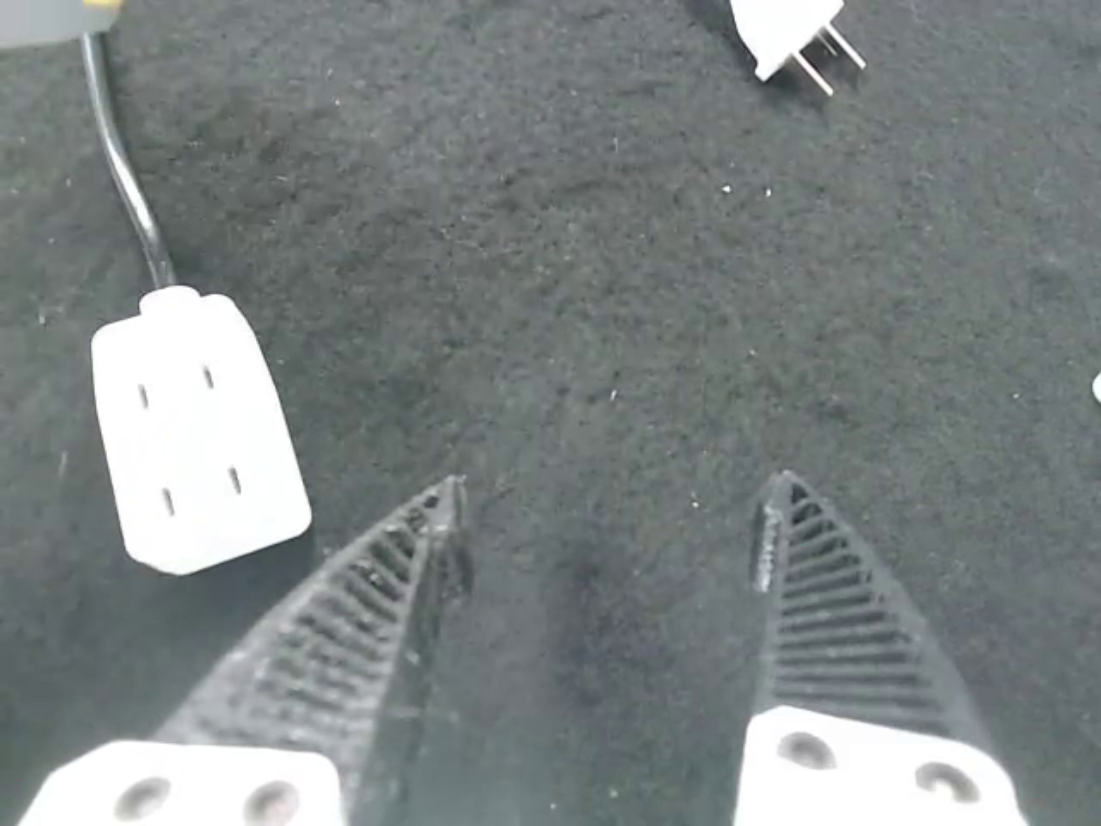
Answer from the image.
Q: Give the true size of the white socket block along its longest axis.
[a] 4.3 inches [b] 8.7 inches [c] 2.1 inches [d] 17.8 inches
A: c
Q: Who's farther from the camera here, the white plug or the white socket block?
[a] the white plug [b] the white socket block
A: a
